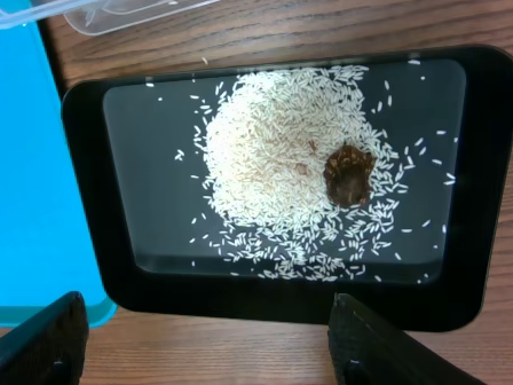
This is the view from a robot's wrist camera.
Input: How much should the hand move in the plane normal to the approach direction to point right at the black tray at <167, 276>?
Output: Left by 3.6 centimeters, down by 14.6 centimeters.
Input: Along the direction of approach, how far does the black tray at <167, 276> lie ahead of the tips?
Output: 19.2 centimeters.
